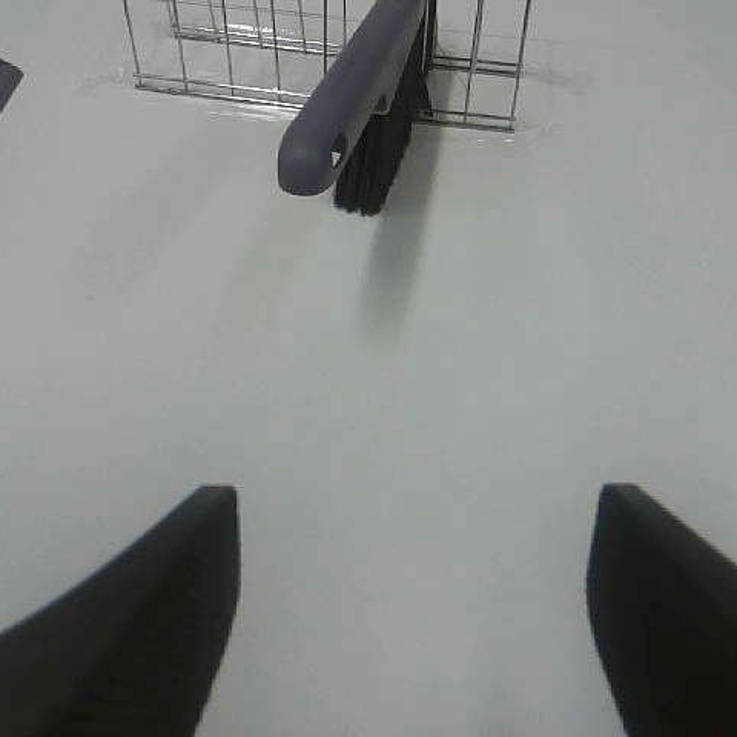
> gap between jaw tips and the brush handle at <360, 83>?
approx. 0.316m
